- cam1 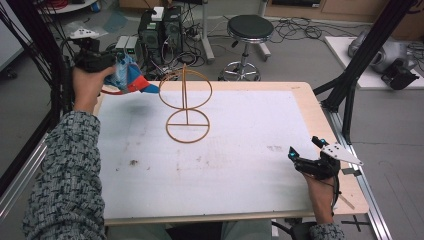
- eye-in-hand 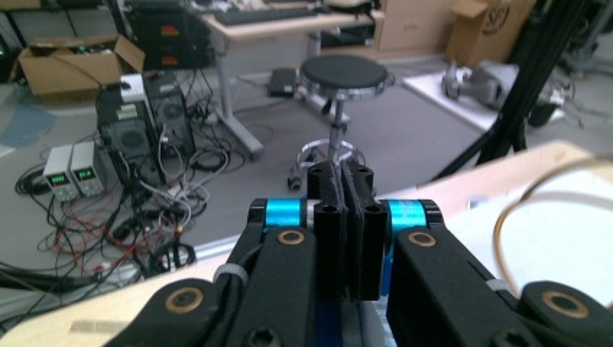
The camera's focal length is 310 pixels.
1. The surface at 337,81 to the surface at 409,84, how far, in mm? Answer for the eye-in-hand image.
1556 millimeters
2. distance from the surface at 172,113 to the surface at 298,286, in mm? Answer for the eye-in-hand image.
1533 millimeters
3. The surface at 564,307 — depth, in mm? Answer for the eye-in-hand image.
57 millimeters
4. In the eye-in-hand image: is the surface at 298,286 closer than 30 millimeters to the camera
No
